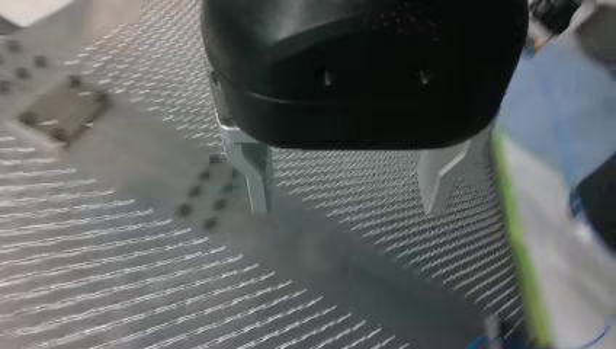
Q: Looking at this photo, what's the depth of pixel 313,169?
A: ~619 millimeters
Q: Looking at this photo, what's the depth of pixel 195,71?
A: ~616 millimeters
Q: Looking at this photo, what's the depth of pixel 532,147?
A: ~1316 millimeters
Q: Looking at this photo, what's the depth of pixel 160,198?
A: ~450 millimeters
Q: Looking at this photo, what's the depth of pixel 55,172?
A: ~407 millimeters
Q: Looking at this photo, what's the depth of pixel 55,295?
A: ~340 millimeters
